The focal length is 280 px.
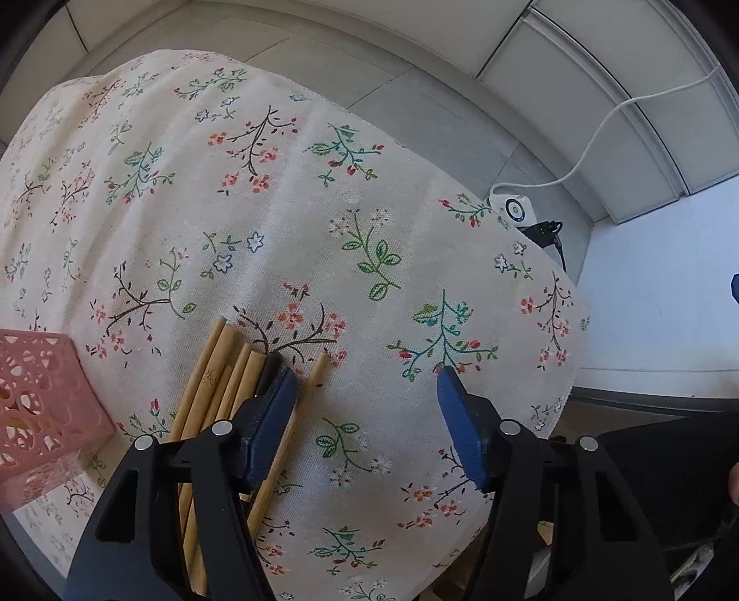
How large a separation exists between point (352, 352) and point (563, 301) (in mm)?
138

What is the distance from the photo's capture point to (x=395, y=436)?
0.415 feet

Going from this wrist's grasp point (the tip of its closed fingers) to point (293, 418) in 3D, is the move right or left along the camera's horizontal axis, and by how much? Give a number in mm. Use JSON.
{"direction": "left", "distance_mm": 35}

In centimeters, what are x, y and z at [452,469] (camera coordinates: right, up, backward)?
(4.4, -8.9, -12.9)

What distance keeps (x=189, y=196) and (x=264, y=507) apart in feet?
0.540

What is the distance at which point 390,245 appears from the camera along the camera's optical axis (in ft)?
0.447

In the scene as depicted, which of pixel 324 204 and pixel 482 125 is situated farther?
pixel 482 125

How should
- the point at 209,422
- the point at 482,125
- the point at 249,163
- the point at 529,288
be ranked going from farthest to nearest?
the point at 482,125 → the point at 529,288 → the point at 249,163 → the point at 209,422

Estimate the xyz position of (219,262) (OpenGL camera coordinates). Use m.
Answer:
(-0.071, 0.019, -0.120)

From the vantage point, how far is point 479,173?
1.539 ft

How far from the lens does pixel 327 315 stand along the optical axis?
128 millimetres

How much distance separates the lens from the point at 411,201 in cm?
14.1

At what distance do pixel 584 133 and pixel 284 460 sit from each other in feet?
2.026

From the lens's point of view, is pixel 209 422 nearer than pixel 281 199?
Yes

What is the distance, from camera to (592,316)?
397 millimetres

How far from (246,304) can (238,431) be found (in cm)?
6.4

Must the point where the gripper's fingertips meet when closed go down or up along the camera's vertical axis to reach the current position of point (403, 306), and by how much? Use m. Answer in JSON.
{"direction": "up", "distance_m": 0.033}

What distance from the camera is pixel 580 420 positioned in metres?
0.362

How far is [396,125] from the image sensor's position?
1.481ft

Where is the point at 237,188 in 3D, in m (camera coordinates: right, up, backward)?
(-0.067, 0.057, -0.125)

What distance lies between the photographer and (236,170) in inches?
4.96

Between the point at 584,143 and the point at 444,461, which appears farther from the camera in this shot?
the point at 584,143

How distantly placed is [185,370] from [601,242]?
718mm

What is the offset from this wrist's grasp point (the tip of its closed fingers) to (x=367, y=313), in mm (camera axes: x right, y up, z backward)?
(-1, 30, -1)

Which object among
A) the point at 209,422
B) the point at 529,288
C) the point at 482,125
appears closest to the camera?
the point at 209,422

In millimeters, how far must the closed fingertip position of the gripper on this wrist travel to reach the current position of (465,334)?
52
